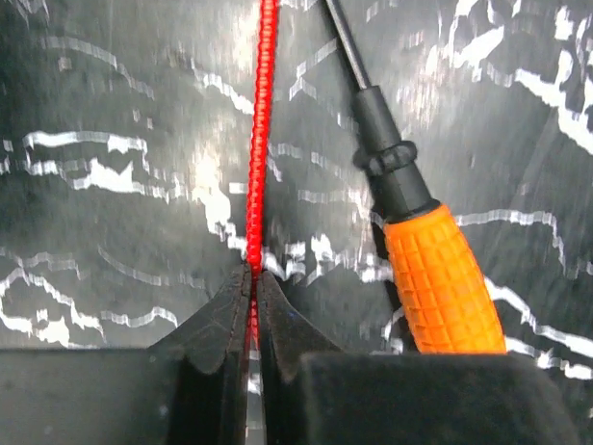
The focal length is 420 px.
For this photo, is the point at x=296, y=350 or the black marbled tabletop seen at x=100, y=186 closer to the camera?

The point at x=296, y=350

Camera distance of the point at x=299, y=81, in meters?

~0.138 meters

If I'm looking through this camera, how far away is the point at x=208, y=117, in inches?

~5.5 inches

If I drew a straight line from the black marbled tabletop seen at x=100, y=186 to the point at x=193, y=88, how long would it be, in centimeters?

~4.8 centimeters

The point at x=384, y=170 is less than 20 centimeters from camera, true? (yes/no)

Yes

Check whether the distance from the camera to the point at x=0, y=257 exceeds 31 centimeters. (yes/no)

No

